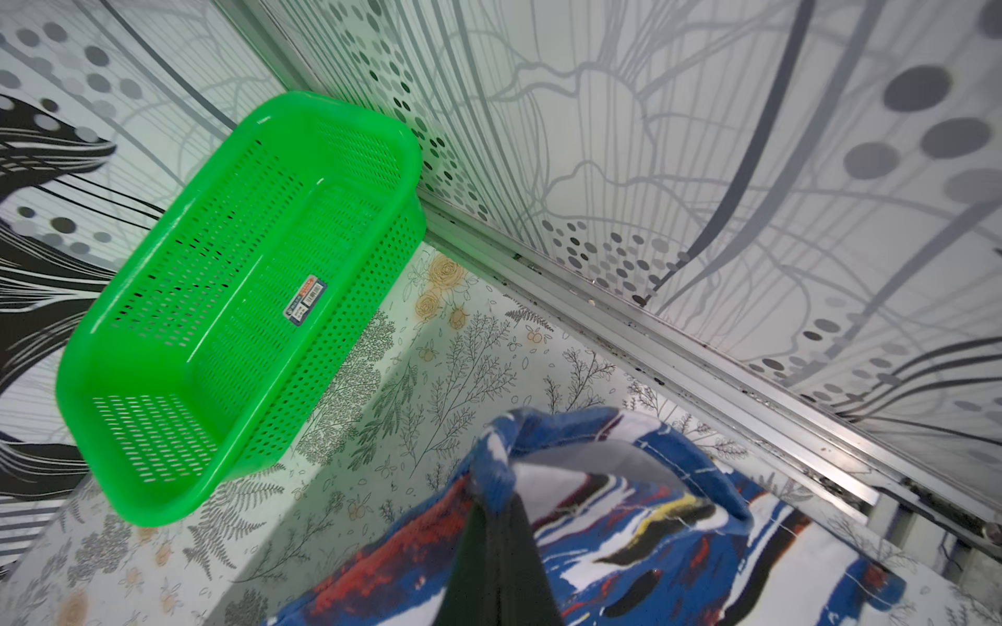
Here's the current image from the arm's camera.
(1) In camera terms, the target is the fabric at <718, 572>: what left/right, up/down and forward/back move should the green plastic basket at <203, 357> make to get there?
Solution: 50.1 centimeters to the right, 11.0 centimeters down, 19.2 centimeters back
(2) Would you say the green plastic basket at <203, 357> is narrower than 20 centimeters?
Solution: no
